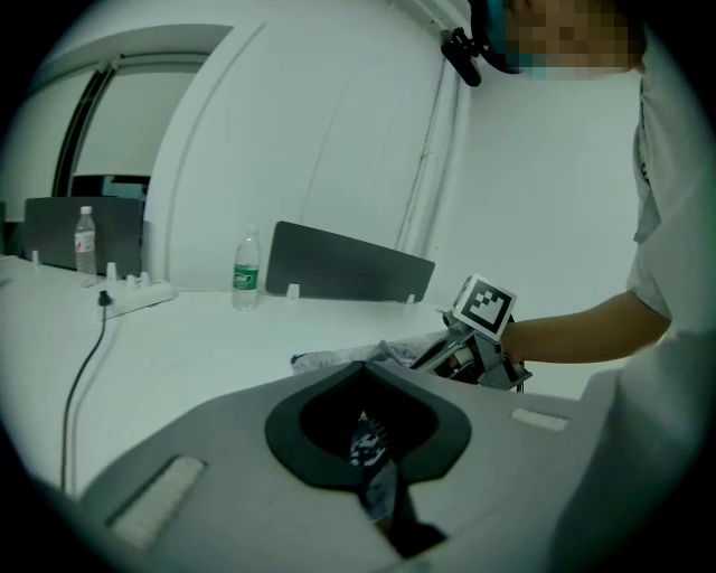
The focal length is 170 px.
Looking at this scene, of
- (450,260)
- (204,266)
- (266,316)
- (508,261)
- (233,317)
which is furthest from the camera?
(450,260)

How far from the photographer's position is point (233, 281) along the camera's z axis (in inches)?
14.92

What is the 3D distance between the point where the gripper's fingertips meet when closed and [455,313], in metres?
0.135

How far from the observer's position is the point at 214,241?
0.466 metres

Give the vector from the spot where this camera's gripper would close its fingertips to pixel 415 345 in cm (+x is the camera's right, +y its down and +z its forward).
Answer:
(16.1, 13.8, 37.3)

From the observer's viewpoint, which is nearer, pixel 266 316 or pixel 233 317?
pixel 233 317

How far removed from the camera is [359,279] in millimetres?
680

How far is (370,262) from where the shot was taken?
0.675m

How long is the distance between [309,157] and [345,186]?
0.183 meters

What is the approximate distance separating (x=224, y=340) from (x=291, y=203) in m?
0.504

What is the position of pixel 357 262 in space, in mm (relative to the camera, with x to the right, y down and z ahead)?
(-11, -78, 644)

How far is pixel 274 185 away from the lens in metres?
0.512

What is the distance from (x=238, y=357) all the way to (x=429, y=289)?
111.2 centimetres

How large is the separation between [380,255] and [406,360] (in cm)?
42.7

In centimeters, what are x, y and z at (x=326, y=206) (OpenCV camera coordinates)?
(-13.7, -30.6, 63.5)

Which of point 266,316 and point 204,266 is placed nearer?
point 266,316

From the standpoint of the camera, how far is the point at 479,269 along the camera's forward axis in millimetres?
886

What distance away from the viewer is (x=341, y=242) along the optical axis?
58.3 centimetres

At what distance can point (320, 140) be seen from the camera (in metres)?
0.526

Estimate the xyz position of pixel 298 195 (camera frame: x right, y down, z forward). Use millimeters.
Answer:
(-232, -326, 567)

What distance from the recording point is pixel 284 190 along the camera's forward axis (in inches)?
21.18

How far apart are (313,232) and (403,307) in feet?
1.810

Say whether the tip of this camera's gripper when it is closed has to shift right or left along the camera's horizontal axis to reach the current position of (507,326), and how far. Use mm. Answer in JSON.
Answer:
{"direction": "right", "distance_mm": 194}

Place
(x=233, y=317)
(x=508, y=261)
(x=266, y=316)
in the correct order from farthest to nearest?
(x=508, y=261)
(x=266, y=316)
(x=233, y=317)

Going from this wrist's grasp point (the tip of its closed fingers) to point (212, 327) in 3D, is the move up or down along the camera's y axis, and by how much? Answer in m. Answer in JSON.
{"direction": "down", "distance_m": 0.047}

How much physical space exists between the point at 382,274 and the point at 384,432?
0.664 metres

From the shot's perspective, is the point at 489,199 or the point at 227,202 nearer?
the point at 227,202
